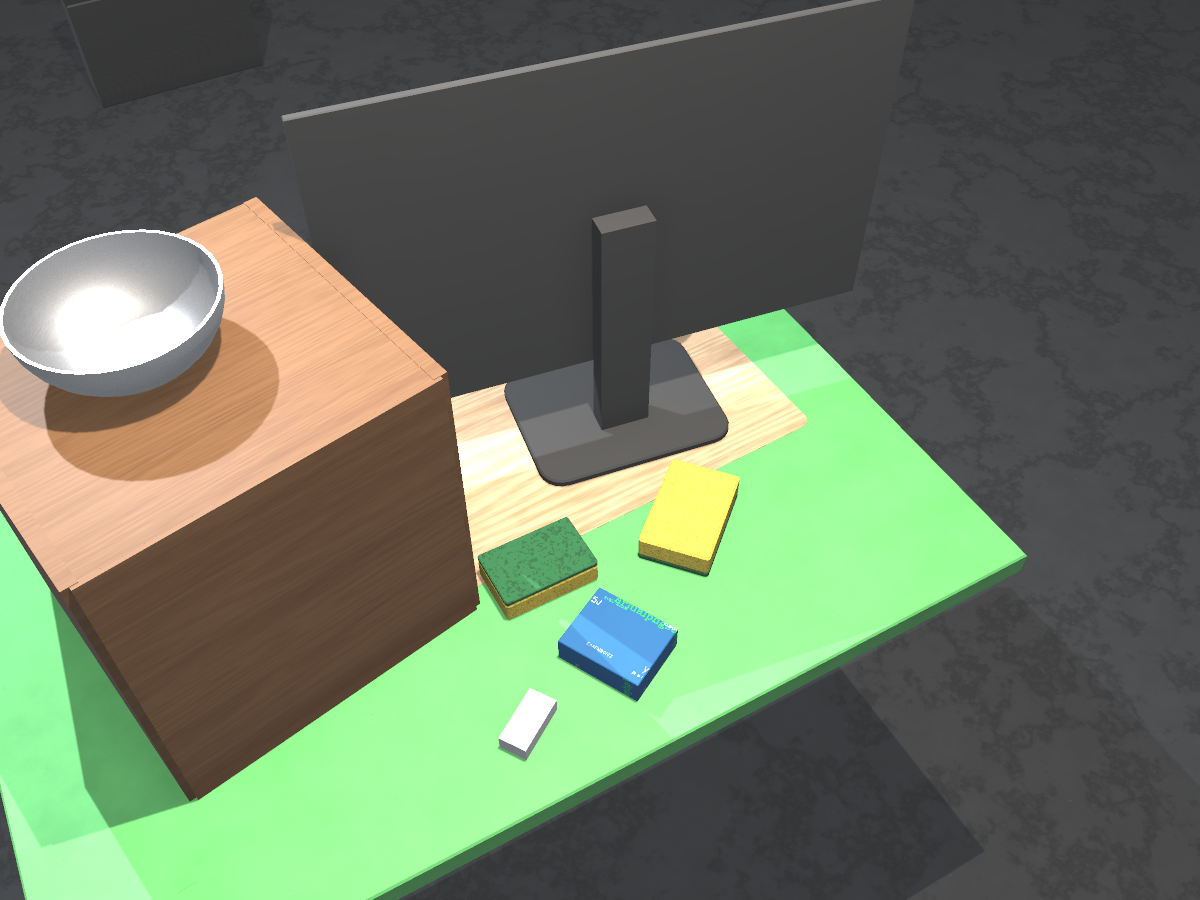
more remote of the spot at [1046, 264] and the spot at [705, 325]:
the spot at [1046, 264]
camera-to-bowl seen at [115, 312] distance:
93 cm
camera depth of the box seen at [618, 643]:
107 cm
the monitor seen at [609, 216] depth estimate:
109 cm
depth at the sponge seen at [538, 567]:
113 cm
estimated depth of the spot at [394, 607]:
103 cm
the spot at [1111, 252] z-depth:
289 cm
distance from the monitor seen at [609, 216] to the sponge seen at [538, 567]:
34 cm
